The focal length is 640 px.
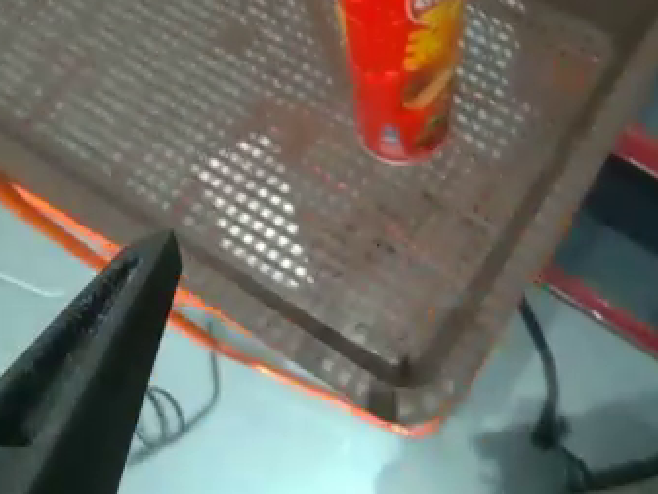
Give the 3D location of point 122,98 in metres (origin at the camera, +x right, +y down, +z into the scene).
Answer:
(-0.146, -0.105, 0.474)

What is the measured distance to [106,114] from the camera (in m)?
0.47

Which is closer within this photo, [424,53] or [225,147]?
[424,53]

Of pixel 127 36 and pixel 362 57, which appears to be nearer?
pixel 362 57

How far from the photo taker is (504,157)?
427mm

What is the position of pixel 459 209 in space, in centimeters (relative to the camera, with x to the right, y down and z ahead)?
(8.7, -2.4, 41.8)

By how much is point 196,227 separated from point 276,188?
2.31 inches

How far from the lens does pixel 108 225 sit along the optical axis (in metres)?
0.37

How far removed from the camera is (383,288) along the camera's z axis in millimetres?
404

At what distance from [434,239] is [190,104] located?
7.82 inches

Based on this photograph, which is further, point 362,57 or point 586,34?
point 586,34

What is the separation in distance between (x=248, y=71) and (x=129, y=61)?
0.09m

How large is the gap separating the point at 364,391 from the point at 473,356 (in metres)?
0.06

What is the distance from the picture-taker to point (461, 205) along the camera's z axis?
1.374 ft

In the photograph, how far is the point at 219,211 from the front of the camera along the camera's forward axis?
0.43 m

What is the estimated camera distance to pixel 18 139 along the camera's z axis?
0.47 metres

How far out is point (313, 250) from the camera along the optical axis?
417 millimetres

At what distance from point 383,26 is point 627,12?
8.97 inches

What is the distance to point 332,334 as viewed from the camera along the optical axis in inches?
15.58

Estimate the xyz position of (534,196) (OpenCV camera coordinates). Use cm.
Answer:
(13.3, -3.3, 40.8)

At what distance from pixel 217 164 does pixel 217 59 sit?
0.281 ft
